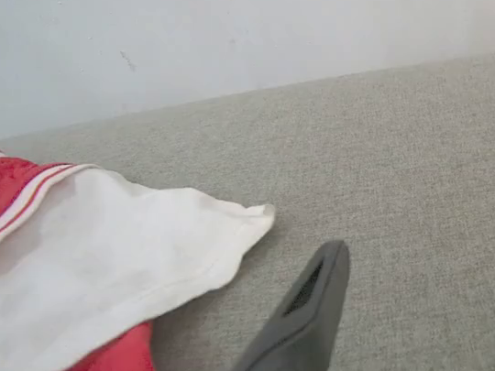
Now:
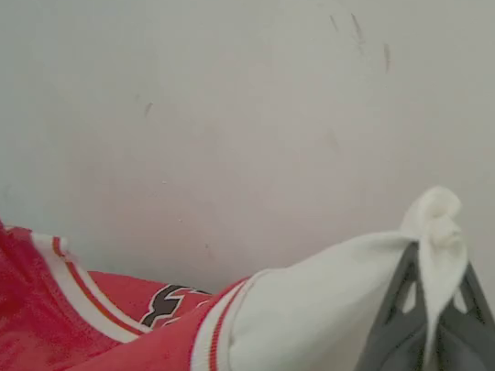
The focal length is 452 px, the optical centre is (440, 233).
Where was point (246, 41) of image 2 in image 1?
out of view
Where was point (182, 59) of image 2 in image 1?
out of view
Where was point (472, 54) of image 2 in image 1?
out of view
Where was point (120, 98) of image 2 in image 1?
out of view
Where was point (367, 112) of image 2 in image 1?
out of view
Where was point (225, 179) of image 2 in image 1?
out of view
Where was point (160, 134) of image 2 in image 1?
out of view
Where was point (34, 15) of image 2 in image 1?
out of view
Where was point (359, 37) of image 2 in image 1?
out of view
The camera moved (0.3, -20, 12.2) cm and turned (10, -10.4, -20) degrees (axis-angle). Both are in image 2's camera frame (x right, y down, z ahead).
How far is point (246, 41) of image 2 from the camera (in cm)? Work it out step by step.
Same point in image 1: out of view, so can't triangulate
Depth by eye ≈ 28.5 cm
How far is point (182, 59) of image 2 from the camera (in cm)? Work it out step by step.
Same point in image 1: out of view, so can't triangulate
Depth by eye ≈ 30.3 cm
